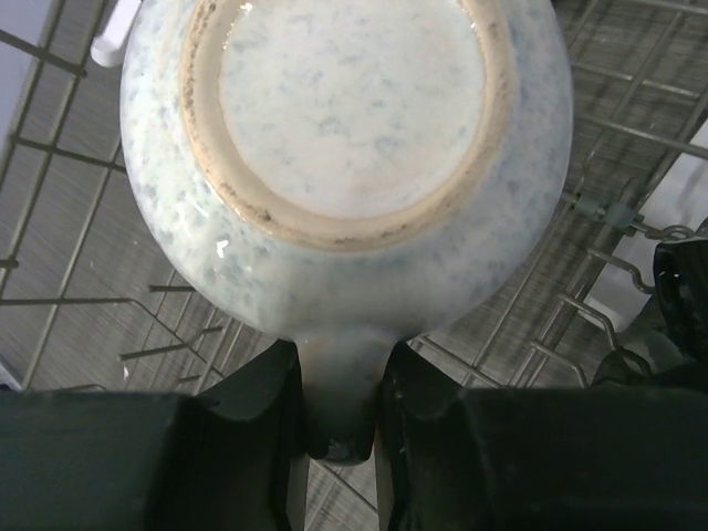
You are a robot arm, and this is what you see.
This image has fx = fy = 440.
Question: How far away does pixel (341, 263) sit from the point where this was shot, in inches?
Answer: 2.8 inches

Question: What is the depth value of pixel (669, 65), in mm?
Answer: 239 millimetres

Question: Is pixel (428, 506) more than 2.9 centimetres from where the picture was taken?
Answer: yes

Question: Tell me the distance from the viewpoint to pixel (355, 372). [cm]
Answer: 8.6 centimetres

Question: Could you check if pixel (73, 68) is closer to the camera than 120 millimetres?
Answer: no

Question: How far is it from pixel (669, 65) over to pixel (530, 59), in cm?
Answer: 23.3 centimetres

